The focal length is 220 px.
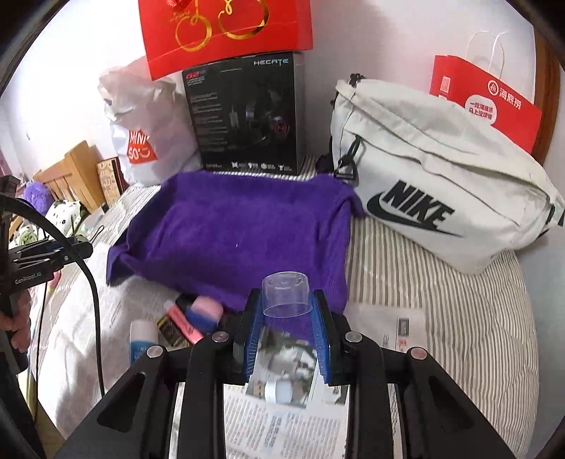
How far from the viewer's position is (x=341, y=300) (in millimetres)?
202

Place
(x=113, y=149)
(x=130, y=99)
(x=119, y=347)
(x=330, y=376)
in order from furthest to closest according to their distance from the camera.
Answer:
(x=113, y=149), (x=130, y=99), (x=119, y=347), (x=330, y=376)

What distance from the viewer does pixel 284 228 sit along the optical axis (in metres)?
0.31

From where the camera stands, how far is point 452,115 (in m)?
0.19

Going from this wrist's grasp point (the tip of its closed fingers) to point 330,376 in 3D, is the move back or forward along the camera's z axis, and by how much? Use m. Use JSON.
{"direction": "back", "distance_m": 0.069}

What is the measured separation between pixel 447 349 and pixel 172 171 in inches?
22.24

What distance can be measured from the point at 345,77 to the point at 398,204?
10.70 inches

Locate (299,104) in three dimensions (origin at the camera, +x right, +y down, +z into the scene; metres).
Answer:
(0.022, -0.237, 0.327)

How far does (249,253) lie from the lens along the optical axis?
282 millimetres

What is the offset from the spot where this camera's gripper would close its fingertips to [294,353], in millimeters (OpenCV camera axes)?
(7, 78, 70)

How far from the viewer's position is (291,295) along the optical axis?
10.8 cm

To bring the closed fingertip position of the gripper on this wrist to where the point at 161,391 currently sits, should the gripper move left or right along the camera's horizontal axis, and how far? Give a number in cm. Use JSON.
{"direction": "left", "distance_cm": 4.0}

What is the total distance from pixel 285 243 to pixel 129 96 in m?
0.38

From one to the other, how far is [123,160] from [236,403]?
20.82 inches

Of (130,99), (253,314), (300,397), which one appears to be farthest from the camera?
(130,99)

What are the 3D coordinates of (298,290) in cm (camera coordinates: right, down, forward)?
(0.6, 2.6, 11.1)

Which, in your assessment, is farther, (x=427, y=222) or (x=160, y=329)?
(x=427, y=222)

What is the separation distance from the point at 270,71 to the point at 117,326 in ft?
1.43

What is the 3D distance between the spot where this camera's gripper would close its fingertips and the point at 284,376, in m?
0.11

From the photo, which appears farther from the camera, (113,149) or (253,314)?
(113,149)

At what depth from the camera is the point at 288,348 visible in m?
0.20

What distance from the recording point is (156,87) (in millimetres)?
280

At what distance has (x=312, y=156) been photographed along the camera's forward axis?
1.515 ft

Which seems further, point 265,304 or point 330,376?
point 265,304

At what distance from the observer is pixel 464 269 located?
0.23 meters

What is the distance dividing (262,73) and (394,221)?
0.30 metres

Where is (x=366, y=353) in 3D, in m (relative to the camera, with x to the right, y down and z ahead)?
(0.027, 0.038, 0.063)
